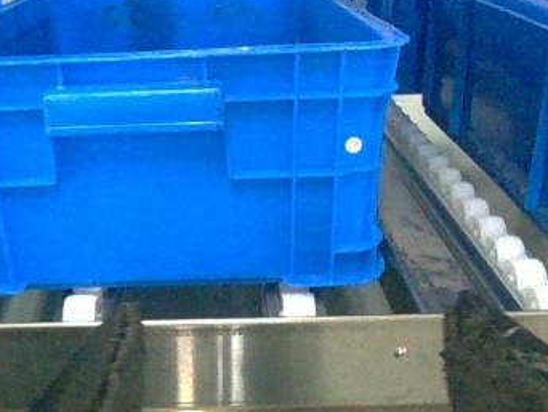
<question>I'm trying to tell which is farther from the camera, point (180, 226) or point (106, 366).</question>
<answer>point (180, 226)</answer>
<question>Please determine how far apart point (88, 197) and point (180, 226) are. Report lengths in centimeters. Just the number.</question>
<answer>6</answer>
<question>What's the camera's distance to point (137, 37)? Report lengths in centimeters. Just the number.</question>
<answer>78</answer>
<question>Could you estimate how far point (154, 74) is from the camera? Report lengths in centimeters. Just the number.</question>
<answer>36</answer>
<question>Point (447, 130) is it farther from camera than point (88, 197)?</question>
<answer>yes</answer>
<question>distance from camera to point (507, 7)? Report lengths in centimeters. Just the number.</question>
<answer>55</answer>
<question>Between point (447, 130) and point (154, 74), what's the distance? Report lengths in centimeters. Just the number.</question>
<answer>48</answer>
